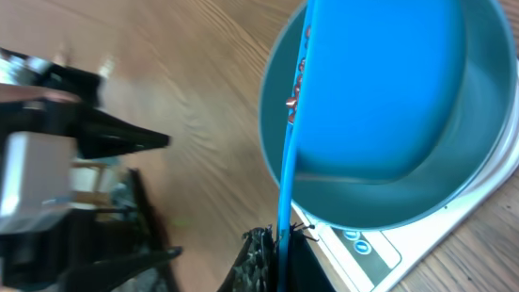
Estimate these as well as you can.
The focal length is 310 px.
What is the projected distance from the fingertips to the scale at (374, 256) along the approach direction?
11 cm.
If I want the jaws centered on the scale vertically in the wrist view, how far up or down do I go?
Down: 12 cm.
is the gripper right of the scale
No.
